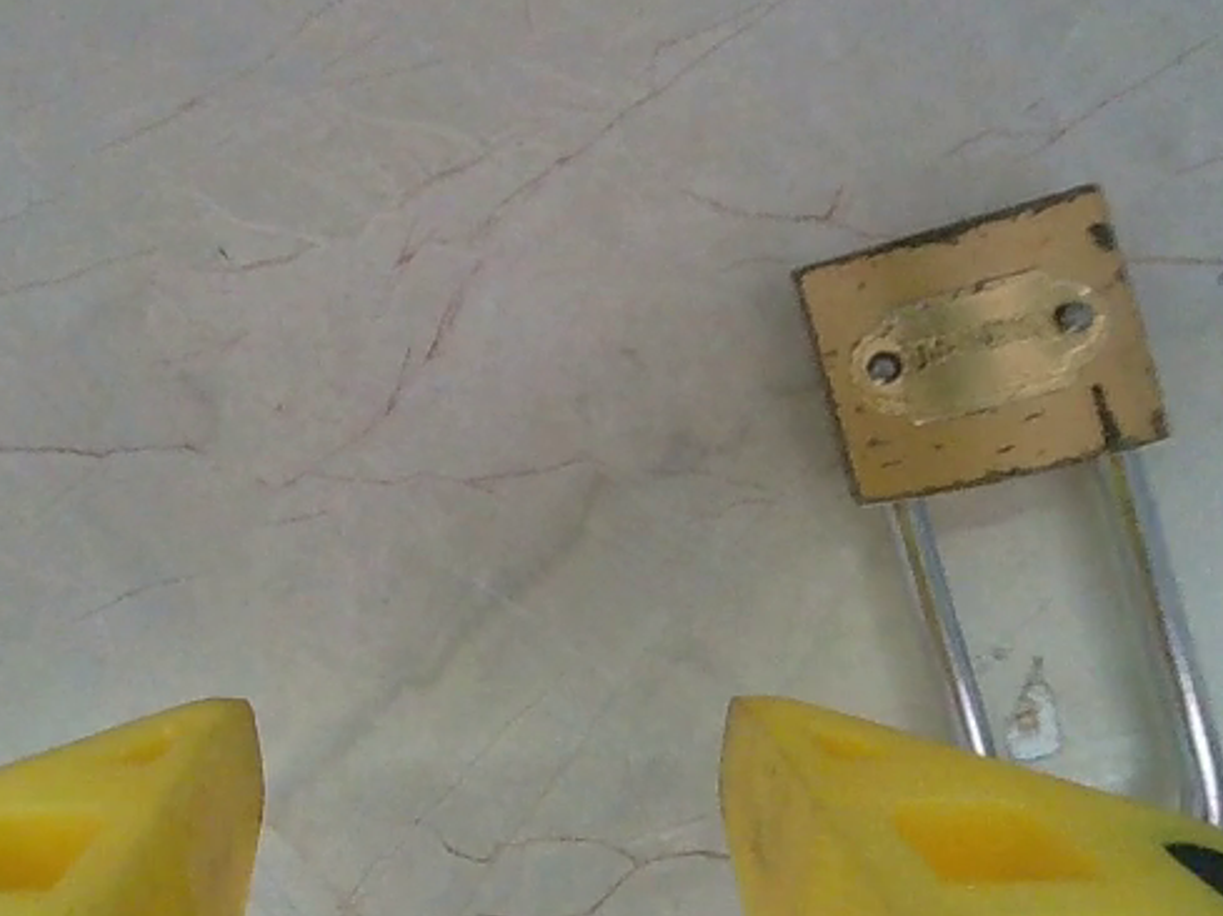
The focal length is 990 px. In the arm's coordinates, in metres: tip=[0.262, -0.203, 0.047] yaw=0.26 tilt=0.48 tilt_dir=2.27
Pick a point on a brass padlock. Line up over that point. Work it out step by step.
Brass padlock: at (984, 371)
Going straight down, the gripper lands at: (538, 659)
Error right in the picture ≈ 0.047 m
Error up in the picture ≈ 0.036 m
Picture right, in the arm's axes = (cos(yaw), sin(yaw)) = (cos(0.26), sin(0.26)) = (0.966, 0.257)
Picture up, in the arm's axes = (-sin(yaw), cos(yaw)) = (-0.257, 0.966)
Move = error right · picture right + error up · picture up = 0.047 · (0.966, 0.257) + 0.036 · (-0.257, 0.966) = (0.036, 0.047) m
Goal = tip + move = (0.262, -0.203) + (0.036, 0.047) = (0.298, -0.156) m
Length of the move = √(0.036² + 0.047²) = 0.059 m
Lined up already (within 0.02 m)? 0.059 ≥ 0.02, so no
